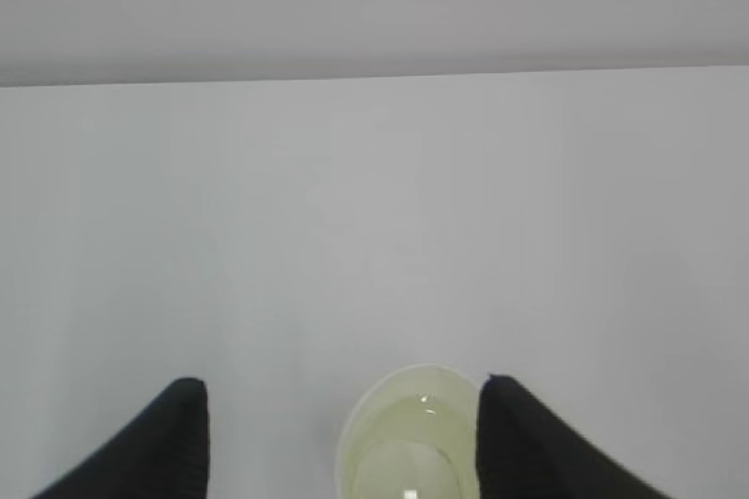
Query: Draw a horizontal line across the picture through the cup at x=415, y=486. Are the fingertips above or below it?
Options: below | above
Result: above
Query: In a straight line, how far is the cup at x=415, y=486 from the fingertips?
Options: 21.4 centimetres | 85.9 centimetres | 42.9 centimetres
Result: 21.4 centimetres
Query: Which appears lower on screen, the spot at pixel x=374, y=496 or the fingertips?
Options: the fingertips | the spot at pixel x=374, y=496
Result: the spot at pixel x=374, y=496
